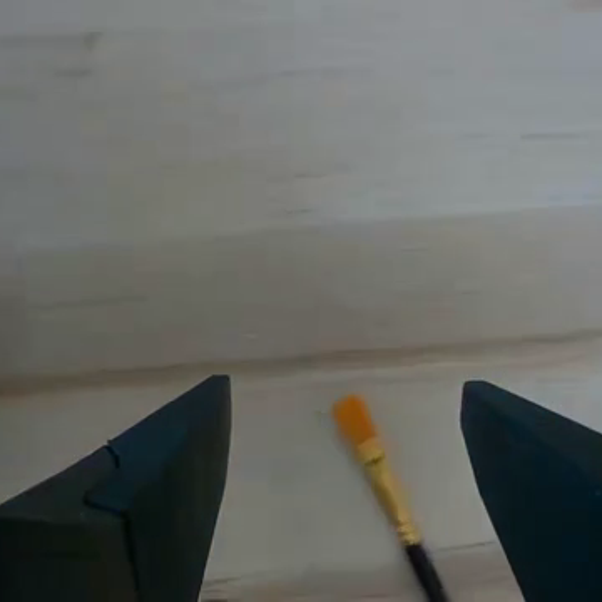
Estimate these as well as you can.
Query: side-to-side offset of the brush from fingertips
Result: 0.3 cm right
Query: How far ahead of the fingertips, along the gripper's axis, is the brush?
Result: 1.9 cm
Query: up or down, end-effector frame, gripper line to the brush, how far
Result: 1.4 cm down
